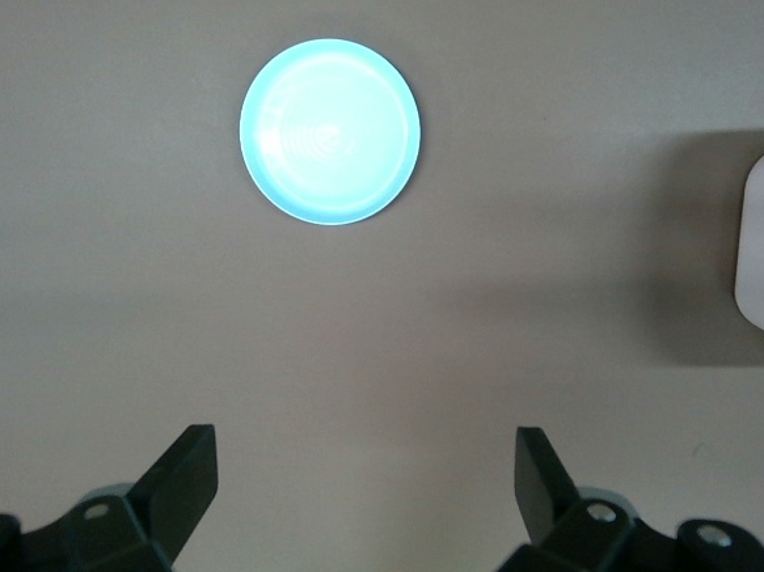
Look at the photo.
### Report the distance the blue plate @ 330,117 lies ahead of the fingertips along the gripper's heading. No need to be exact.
0.38 m

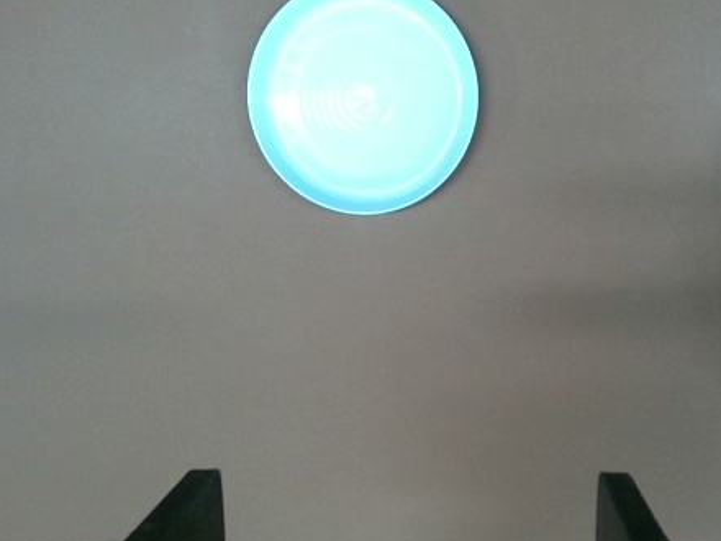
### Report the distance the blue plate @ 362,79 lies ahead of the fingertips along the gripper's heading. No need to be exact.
0.37 m

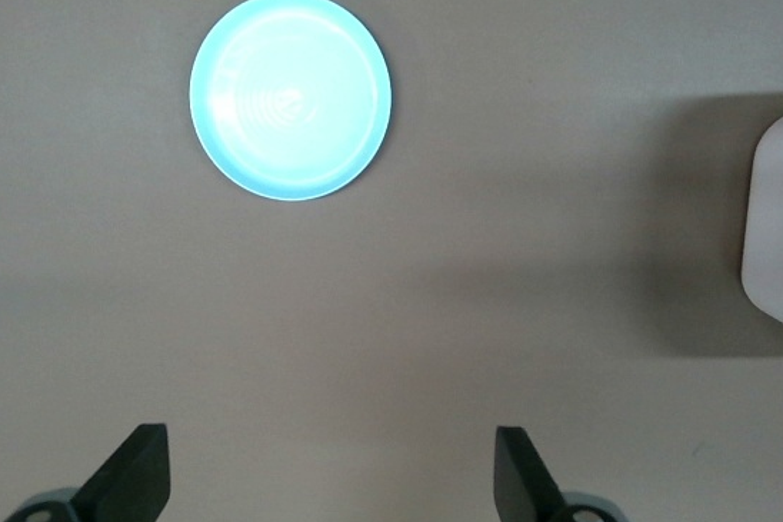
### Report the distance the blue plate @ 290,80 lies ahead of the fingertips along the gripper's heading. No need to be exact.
0.37 m

